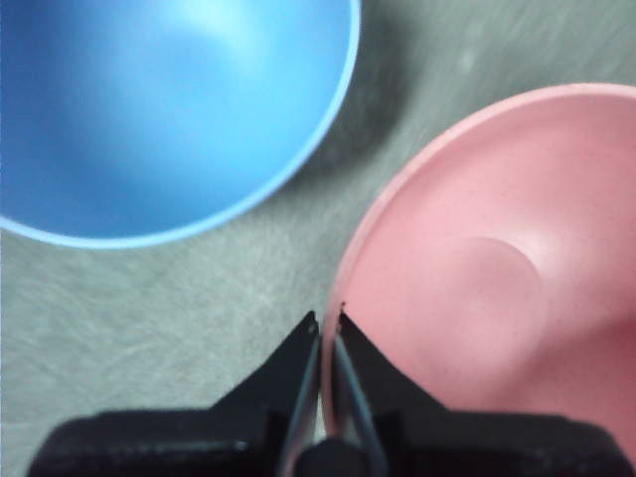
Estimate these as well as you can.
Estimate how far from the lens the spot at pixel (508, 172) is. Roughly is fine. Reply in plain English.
Looking through the camera, the spot at pixel (508, 172) is about 16cm away.

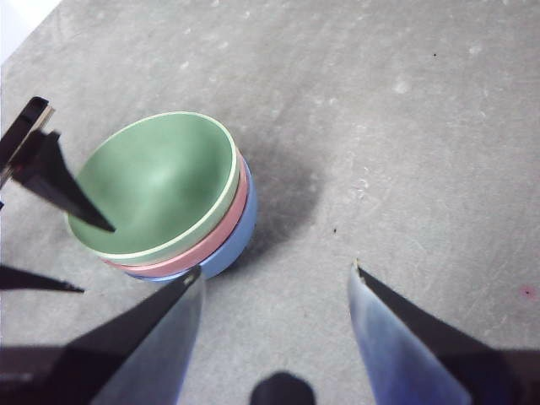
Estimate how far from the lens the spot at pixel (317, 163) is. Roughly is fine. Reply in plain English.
Looking through the camera, the spot at pixel (317, 163) is about 41cm away.

